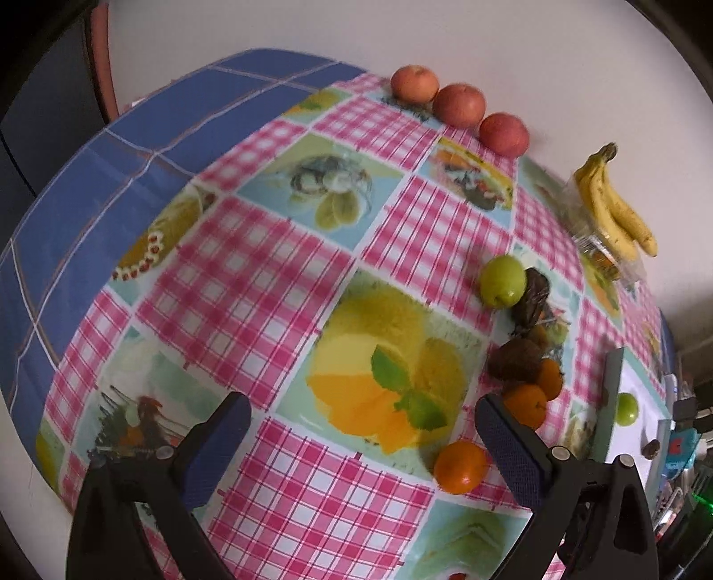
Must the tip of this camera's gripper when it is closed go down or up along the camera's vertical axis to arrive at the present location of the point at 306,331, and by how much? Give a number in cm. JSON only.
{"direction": "up", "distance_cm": 2.3}

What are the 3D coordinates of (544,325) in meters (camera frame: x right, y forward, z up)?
(0.178, 0.223, -0.011)

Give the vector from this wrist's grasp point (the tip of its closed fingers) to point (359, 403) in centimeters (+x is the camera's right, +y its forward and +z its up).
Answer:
(-0.1, 3.4, -2.1)

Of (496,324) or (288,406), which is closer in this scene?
(288,406)

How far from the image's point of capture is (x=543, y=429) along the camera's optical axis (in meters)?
0.186

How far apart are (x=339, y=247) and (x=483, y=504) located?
22.5cm

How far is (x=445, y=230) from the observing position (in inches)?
9.05

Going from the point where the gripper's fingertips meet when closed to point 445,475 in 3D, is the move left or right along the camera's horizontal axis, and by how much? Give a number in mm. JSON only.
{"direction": "right", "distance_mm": 51}

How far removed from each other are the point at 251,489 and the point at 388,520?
0.290 feet

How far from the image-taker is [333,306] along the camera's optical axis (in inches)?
7.19

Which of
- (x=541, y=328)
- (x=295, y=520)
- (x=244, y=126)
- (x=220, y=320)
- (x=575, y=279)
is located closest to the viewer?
(x=295, y=520)

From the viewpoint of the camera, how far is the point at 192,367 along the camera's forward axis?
0.147 metres

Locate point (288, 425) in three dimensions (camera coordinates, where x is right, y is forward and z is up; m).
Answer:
(-0.043, 0.150, -0.067)

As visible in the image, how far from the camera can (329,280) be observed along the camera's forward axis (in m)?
0.188

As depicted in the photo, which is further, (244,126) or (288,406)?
(244,126)

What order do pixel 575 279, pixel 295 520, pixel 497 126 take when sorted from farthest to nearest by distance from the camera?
pixel 497 126
pixel 575 279
pixel 295 520

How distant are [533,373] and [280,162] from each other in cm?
27.9

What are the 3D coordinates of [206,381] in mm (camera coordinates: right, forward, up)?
(-96, 146, -42)

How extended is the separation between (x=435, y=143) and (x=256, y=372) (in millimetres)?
310

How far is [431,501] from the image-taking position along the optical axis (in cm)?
14.9

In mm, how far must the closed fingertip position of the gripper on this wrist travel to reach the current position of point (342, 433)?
47

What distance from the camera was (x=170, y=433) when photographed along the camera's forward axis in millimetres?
129

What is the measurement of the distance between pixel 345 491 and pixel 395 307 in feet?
0.420

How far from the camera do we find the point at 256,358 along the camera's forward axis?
6.27 inches

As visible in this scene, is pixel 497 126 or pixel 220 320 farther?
pixel 497 126

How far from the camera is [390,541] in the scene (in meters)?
0.133

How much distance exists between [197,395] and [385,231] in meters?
0.182
